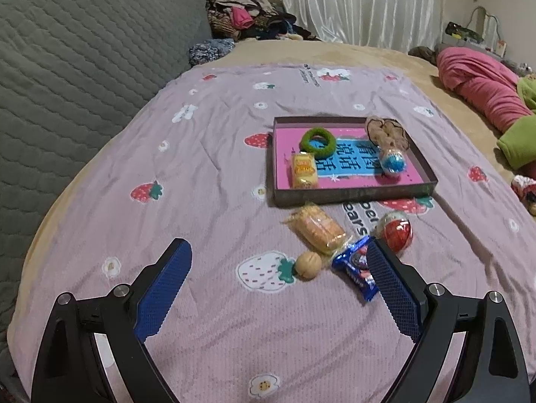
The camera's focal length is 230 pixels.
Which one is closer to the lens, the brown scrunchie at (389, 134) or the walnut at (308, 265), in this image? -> The closer one is the walnut.
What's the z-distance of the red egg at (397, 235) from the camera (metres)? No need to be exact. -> I'd say 0.27 metres.
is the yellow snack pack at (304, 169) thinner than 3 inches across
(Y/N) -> Y
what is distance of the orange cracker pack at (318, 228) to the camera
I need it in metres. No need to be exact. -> About 0.30 metres.
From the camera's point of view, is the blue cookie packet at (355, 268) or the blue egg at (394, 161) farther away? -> The blue egg.
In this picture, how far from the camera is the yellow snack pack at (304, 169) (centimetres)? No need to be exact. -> 39 centimetres.
